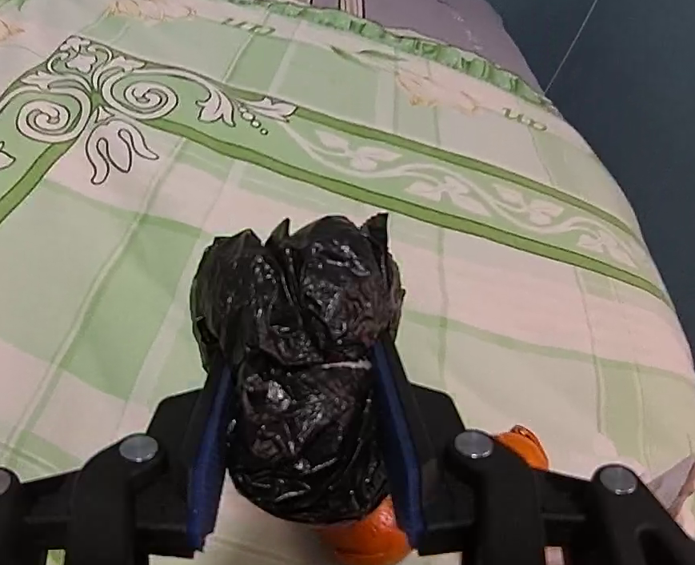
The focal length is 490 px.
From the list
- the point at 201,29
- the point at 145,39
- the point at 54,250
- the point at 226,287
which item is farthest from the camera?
the point at 201,29

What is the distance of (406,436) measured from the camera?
0.084 metres

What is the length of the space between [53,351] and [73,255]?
2.65 inches

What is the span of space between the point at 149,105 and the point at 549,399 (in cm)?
38.6

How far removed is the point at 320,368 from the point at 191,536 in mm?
43

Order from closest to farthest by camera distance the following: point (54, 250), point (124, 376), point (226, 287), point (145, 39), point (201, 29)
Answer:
point (226, 287) → point (124, 376) → point (54, 250) → point (145, 39) → point (201, 29)

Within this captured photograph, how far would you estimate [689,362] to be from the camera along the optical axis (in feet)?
1.228

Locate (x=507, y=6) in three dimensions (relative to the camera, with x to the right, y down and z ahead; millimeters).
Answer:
(532, -859, 1331)

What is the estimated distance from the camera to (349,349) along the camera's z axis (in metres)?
0.099

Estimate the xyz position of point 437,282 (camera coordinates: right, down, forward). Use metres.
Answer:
(0.065, 0.000, 0.350)

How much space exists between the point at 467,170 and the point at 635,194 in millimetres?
826

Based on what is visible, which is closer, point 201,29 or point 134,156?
point 134,156

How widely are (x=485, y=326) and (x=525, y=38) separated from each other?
143.8cm

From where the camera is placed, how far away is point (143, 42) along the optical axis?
0.433 meters

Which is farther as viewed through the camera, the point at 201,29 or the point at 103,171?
the point at 201,29

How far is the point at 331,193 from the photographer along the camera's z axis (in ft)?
1.233

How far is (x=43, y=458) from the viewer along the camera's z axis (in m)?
0.190

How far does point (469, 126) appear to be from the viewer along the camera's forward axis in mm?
494

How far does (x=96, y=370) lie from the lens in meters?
0.230

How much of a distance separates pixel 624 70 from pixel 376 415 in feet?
4.612

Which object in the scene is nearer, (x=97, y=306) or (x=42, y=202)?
(x=97, y=306)

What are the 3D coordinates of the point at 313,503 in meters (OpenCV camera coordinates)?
(-0.006, 0.047, 0.097)

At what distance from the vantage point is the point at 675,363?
35.9 cm
